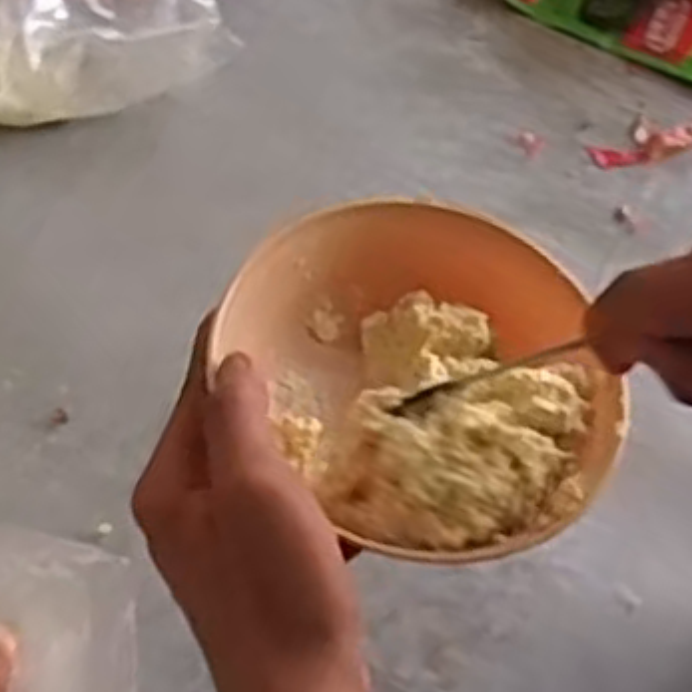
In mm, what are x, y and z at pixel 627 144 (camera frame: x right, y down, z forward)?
(157, -113, 696)

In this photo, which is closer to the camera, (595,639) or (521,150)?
(595,639)

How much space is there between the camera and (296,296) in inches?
18.80

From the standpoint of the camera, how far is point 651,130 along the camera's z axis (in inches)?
27.62

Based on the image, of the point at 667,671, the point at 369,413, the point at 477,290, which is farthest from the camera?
the point at 667,671

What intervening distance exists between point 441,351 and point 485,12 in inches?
12.39

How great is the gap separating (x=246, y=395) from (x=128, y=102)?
0.300m

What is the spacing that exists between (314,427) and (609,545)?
210 mm

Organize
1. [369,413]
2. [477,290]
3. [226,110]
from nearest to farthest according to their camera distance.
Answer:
[369,413], [477,290], [226,110]

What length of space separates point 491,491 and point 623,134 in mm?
343

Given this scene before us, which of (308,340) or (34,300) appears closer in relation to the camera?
(308,340)

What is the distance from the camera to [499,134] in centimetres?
68.8

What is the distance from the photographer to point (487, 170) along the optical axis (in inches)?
26.96

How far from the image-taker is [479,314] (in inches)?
18.97

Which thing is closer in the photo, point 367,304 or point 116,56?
point 367,304

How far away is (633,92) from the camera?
71.6 cm

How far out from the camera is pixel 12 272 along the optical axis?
0.617 metres

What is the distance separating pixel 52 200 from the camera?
631mm

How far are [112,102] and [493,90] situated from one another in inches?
8.38

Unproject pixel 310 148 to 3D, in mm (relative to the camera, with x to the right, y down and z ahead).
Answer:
(-19, -107, 669)

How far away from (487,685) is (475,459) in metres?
0.193

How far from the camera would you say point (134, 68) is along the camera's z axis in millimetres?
648

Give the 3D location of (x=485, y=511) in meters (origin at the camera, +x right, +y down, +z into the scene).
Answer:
(0.046, 0.054, 0.422)
